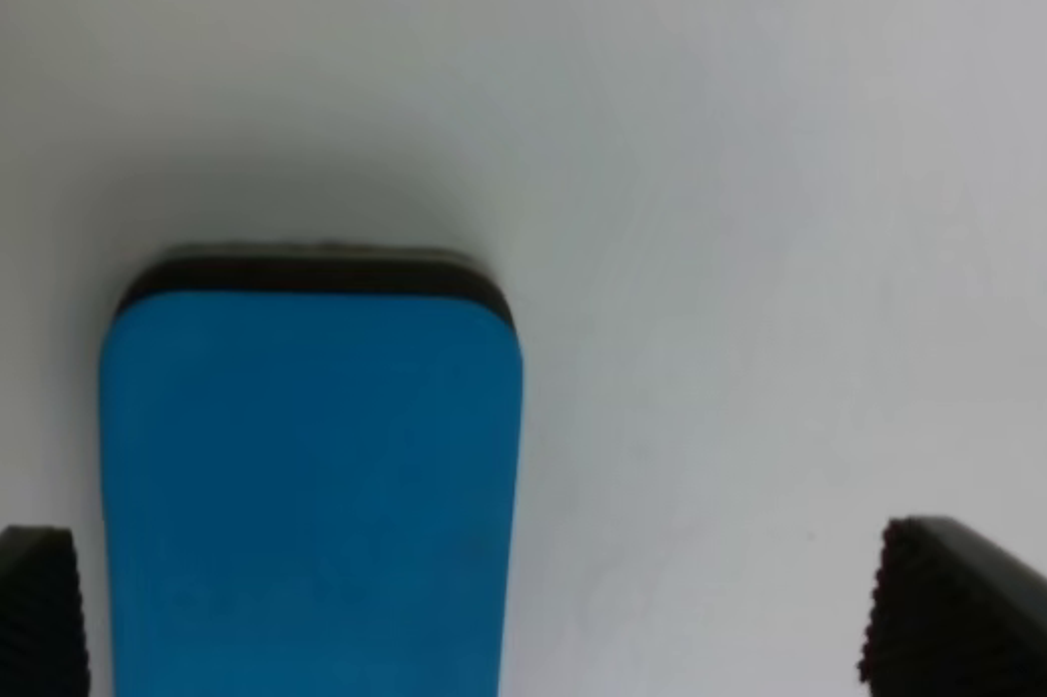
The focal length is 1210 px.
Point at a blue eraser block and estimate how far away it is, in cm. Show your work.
Location: (311, 415)
Endpoints: (105, 500), (513, 500)
Size in the image = 513 - 105 = 408 px
Actual size ≈ 4.7 cm
Depth = focal length · actual size / size in the image = 1210 · 4.7 / 408 = 13.9 cm
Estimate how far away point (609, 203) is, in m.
0.146
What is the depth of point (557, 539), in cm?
16.4
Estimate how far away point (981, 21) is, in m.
0.140
